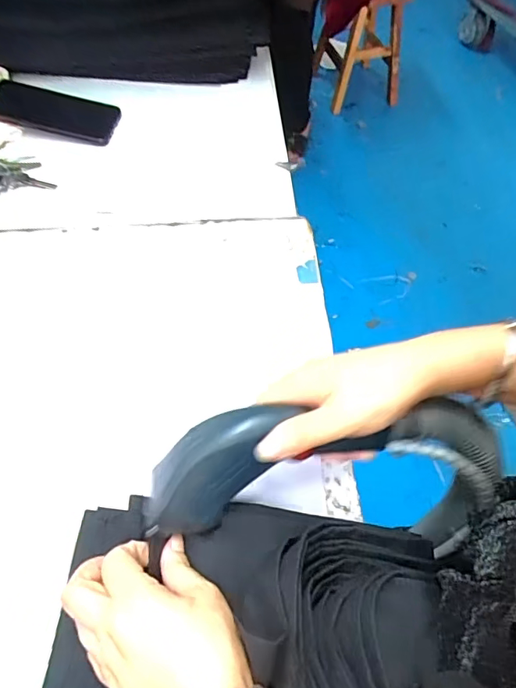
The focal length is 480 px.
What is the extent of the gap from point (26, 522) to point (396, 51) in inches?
93.40

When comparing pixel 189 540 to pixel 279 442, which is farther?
pixel 189 540

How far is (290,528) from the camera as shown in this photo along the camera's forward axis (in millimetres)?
349

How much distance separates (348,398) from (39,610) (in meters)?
0.476

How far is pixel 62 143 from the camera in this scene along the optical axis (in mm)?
618

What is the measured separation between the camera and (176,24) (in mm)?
610

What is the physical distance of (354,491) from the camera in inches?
15.68

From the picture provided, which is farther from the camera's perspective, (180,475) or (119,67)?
(119,67)

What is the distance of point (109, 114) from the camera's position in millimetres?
642

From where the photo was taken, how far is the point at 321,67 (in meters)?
2.249

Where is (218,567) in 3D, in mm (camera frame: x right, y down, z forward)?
(-28, 159, 337)

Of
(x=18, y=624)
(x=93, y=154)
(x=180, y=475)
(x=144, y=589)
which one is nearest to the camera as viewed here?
(x=144, y=589)

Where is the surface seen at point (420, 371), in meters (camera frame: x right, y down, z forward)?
(0.106, 0.018, 0.315)

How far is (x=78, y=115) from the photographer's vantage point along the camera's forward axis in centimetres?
63.2

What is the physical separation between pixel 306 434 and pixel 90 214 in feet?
1.271

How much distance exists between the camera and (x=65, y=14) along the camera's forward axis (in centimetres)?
60.2

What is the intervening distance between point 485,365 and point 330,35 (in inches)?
87.60

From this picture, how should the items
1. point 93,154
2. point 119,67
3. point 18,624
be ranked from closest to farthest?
point 18,624 < point 93,154 < point 119,67

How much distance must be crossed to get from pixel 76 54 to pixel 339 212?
135.3 centimetres

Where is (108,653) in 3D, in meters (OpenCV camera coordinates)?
(-0.092, 0.189, 0.289)

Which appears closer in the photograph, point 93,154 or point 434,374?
point 434,374

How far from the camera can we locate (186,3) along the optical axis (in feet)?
1.925

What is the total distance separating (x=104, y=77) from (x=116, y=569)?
67.7cm
